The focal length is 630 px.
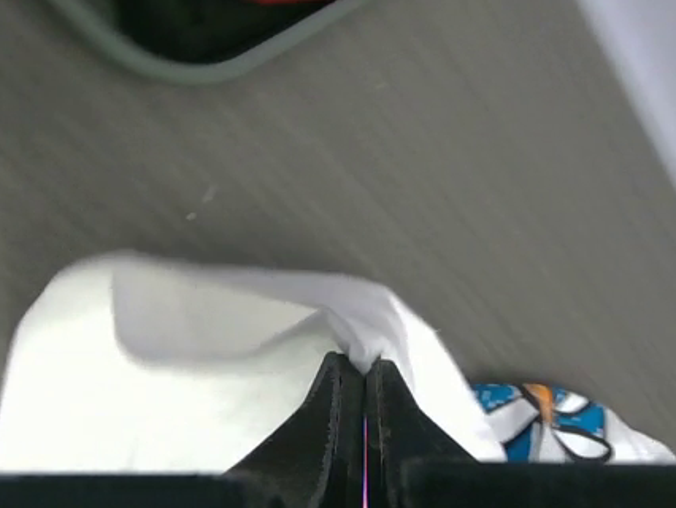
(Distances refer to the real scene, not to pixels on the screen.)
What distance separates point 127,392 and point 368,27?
0.919 feet

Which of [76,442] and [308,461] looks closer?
[308,461]

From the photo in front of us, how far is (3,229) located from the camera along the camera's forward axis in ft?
1.018

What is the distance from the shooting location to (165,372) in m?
0.333

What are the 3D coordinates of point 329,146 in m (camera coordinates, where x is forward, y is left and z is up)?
(0.411, 0.005, 0.069)

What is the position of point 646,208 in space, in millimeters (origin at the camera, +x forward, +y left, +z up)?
(614, -312, 46)

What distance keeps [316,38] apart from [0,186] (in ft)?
0.676

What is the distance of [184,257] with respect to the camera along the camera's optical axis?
35.8 centimetres

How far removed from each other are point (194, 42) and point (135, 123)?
0.188 feet

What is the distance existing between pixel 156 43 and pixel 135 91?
40 millimetres

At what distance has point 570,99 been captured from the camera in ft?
1.801

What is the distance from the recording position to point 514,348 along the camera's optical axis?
0.506 m

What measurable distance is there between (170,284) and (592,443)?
14.57 inches

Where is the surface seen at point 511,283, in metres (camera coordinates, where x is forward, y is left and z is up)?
(0.505, -0.143, -0.024)

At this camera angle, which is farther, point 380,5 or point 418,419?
point 380,5

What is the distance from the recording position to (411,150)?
0.449 meters

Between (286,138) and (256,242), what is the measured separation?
6.8cm

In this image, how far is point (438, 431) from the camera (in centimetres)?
9.4

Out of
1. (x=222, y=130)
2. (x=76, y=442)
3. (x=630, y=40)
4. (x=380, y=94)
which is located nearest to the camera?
(x=76, y=442)

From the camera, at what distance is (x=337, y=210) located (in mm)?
414

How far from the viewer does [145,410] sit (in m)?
0.333

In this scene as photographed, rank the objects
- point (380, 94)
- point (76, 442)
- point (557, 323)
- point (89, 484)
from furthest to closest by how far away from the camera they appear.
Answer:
point (557, 323) → point (380, 94) → point (76, 442) → point (89, 484)

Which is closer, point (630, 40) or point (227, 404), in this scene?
point (227, 404)
